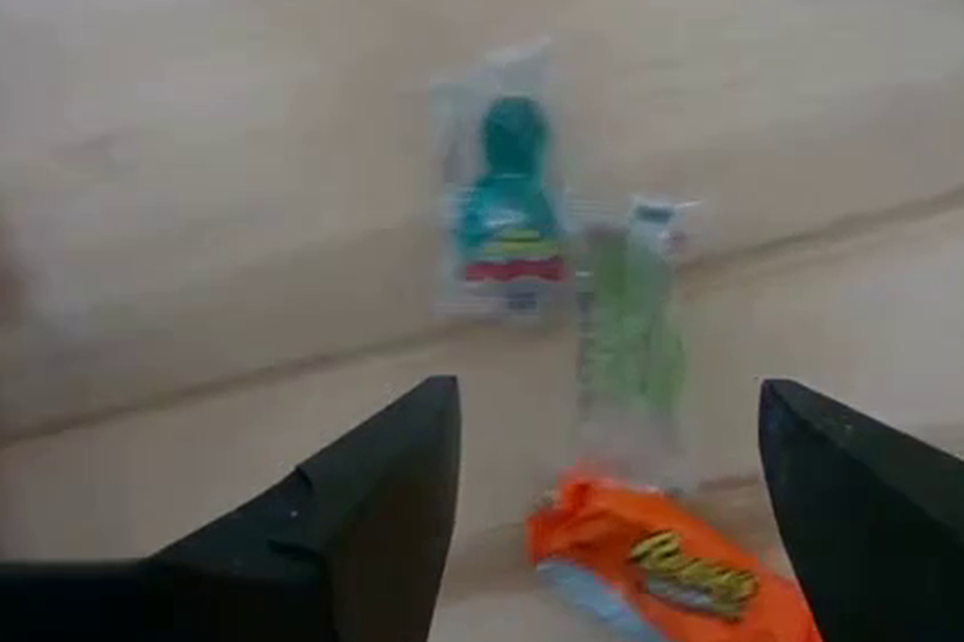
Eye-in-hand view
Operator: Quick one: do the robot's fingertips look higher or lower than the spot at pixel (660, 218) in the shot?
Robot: The robot's fingertips are lower in the shot.
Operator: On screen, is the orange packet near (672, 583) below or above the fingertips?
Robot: The orange packet near (672, 583) appears below the fingertips in the photo.
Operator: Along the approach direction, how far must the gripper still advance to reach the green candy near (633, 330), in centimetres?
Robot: That'd be 8.4 cm.
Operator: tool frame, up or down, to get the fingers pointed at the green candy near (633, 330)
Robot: The gripper should go down.
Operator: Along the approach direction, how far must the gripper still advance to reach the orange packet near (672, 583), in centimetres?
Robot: That'd be 5.0 cm.
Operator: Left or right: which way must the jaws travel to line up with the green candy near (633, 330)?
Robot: Hmm, right.
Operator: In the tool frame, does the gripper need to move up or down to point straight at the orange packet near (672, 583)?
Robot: Move down.
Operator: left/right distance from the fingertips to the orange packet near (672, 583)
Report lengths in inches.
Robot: 0.8 in to the right, approximately.
